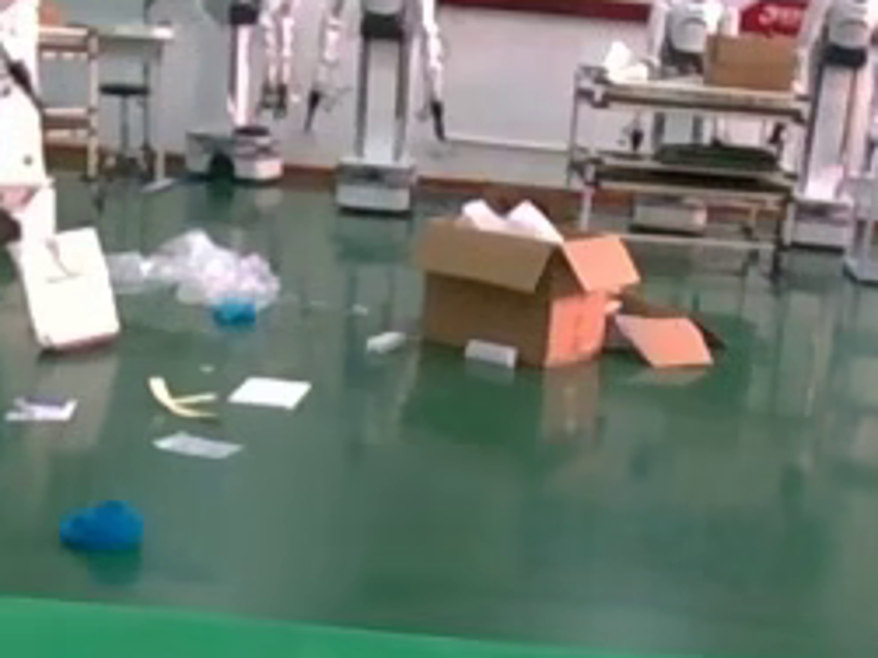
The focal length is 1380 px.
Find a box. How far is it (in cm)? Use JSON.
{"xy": [522, 292], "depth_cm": 440.4}
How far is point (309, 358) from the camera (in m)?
4.315
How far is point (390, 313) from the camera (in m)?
4.992
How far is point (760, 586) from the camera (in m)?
2.886
